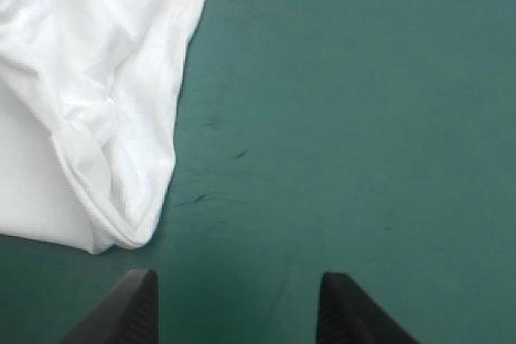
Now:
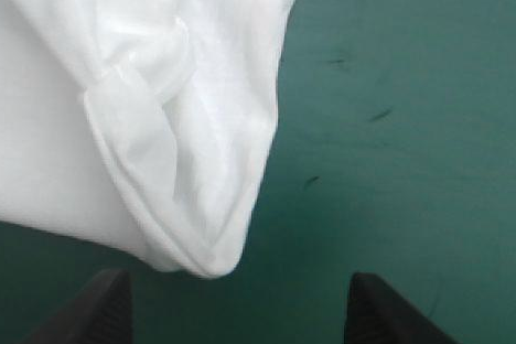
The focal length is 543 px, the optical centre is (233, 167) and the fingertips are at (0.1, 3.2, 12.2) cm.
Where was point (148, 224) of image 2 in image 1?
[91, 209]
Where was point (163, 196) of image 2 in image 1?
[102, 197]
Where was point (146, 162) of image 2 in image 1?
[90, 173]
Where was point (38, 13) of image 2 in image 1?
[24, 92]
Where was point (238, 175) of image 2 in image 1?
[151, 193]
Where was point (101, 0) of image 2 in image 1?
[62, 86]
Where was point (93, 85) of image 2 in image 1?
[57, 130]
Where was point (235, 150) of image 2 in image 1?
[148, 179]
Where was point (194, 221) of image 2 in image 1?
[123, 217]
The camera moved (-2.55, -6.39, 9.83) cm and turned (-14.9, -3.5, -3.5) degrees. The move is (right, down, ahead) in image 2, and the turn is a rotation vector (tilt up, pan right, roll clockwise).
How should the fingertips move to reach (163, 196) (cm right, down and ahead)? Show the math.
Match in image 1: (102, 197)
Lens distortion: small
Corrected for the turn = (102, 197) rotated by (14.9, 3.5, 3.5) degrees = (137, 48)
Shift in y = 48 - 196 = -148 px
Pixels from centre = 48 - 167 = -119 px
Depth = (focal length * move down - pixels from centre * move ahead) / shift = (543 * (-6.39) - (-119) * 9.83) / (-148) = (-3469.77 - (-1169.77)) / (-148) = -2300 / (-148) = 15.5 cm
Right of the camera = (x - centre x) * depth / focal length = (163 - 233) * 15.5 / 543 = -2.0 cm
Down from the camera = (y - centre y) * depth / focal length = (196 - 167) * 15.5 / 543 = 0.8 cm
Offset = (right, down, depth) - fingertips = (-2.0, 0.8, 15.5) - (0.1, 3.2, 12.2) = (-2.1, -2.4, 3.3) cm
Between the fingers? no
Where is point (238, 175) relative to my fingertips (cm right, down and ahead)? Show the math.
Match in image 1: (151, 193)
Lens distortion: small
Corrected for the turn = (151, 193) rotated by (14.9, 3.5, 3.5) degrees = (186, 46)
Shift in y = 46 - 175 = -129 px
Pixels from centre = 46 - 167 = -121 px
Depth = (focal length * move down - pixels from centre * move ahead) / shift = (543 * (-6.39) - (-121) * 9.83) / (-129) = (-3469.77 - (-1189.43)) / (-129) = -2280.34 / (-129) = 17.7 cm
Right of the camera = (x - centre x) * depth / focal length = (238 - 233) * 17.7 / 543 = 0.2 cm
Down from the camera = (y - centre y) * depth / focal length = (175 - 167) * 17.7 / 543 = 0.3 cm
Offset = (right, down, depth) - fingertips = (0.2, 0.3, 17.7) - (0.1, 3.2, 12.2) = (0.1, -2.9, 5.5) cm
Between the fingers? no
